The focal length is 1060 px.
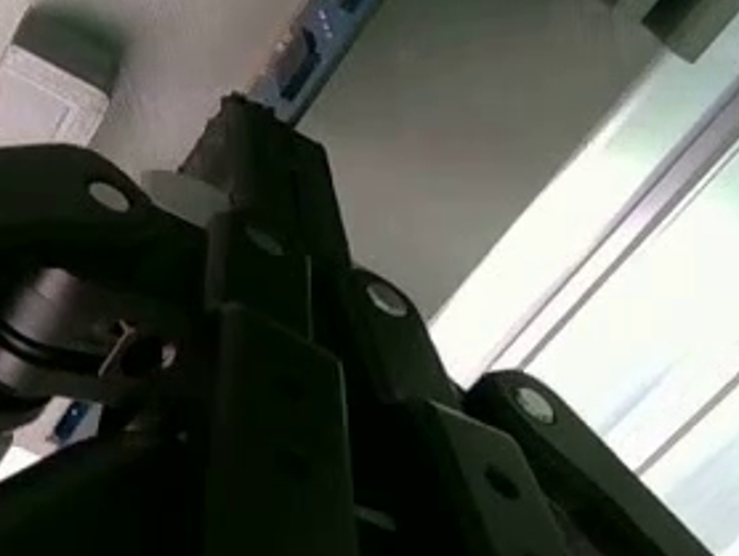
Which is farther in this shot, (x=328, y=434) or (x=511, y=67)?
(x=511, y=67)

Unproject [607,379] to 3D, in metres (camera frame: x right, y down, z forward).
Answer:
(0.046, 0.020, 0.220)

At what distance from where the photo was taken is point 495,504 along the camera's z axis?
97mm

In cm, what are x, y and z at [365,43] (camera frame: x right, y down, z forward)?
(-0.1, -3.7, 17.0)

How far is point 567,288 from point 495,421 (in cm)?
8.5

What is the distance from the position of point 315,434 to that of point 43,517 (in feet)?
0.084

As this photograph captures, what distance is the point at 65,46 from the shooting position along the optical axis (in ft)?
0.514

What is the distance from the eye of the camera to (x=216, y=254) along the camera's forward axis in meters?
0.116

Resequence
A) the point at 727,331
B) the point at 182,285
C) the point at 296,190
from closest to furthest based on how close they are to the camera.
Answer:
the point at 182,285
the point at 296,190
the point at 727,331

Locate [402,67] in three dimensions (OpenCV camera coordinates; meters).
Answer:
(0.005, -0.034, 0.173)

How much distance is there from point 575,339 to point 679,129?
0.045 metres

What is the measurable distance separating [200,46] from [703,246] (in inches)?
3.97

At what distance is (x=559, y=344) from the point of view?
0.214 metres

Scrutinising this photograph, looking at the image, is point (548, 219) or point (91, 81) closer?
point (91, 81)

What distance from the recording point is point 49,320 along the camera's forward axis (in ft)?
0.349

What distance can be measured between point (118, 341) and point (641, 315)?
0.425 feet

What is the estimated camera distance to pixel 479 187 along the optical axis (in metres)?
0.187

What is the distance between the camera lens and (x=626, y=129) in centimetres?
19.1

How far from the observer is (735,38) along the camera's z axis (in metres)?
0.185

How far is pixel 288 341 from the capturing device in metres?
0.104

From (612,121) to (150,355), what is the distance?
0.351 ft

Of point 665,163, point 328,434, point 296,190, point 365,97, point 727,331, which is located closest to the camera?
point 328,434

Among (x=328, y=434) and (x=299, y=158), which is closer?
(x=328, y=434)
